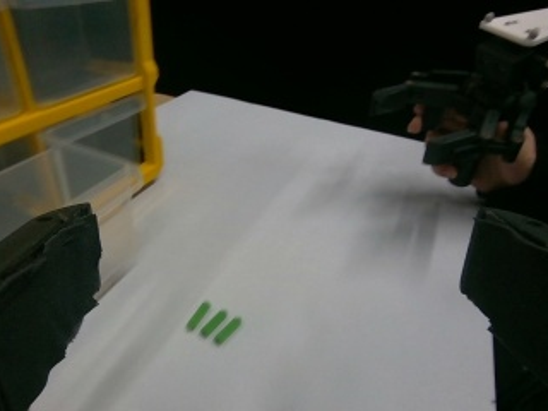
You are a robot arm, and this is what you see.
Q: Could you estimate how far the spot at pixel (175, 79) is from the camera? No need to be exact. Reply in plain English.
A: Its depth is about 776 millimeters.
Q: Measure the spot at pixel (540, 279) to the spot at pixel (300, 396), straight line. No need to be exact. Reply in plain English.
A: Roughly 196 millimeters.
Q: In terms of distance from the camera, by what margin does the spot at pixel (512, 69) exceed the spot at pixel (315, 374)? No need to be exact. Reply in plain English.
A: Around 77 millimeters deeper.
